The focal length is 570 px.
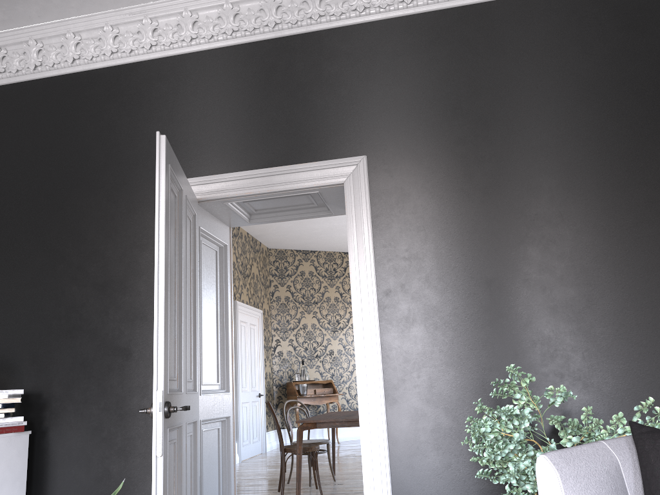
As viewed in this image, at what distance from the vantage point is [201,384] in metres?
3.80

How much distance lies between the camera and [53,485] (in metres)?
3.74

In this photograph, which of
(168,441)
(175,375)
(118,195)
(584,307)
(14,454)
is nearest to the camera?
(168,441)

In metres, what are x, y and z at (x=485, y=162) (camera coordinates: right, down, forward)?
(0.98, -0.61, 3.62)

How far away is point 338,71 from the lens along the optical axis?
156 inches

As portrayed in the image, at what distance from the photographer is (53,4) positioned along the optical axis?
4200mm

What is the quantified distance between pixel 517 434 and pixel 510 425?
16 centimetres

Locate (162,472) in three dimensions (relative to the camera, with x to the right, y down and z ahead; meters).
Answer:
(-0.76, 0.97, 2.58)

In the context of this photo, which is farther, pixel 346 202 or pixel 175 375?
pixel 346 202

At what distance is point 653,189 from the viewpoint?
3.39 metres

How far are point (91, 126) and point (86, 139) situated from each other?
11cm

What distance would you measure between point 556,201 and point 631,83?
2.91 feet

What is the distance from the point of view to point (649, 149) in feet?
11.3

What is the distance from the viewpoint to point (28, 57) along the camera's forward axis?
4444 millimetres

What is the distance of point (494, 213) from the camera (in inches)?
140

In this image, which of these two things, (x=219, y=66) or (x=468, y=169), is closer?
(x=468, y=169)

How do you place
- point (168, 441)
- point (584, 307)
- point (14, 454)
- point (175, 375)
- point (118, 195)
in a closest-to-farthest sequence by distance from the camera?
1. point (168, 441)
2. point (175, 375)
3. point (584, 307)
4. point (14, 454)
5. point (118, 195)

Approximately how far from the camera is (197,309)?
3743 millimetres

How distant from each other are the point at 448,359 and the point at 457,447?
0.51 metres

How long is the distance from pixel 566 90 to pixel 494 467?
7.68 ft

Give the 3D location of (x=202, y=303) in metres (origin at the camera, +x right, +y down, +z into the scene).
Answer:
(-0.90, 0.31, 4.03)

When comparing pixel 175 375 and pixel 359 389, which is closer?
pixel 175 375

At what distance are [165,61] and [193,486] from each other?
2.98 meters
